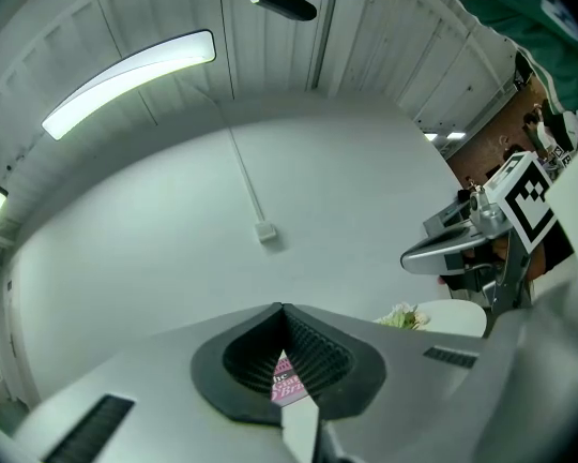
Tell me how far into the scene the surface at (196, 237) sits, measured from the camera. about 28.8 in
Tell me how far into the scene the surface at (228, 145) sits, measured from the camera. about 37.1 in
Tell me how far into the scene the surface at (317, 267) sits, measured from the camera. about 29.9 in
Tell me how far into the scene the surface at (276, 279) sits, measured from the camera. about 28.3 in
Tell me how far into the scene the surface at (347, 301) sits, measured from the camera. about 28.4 in
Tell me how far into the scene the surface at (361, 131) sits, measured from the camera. about 45.5 in
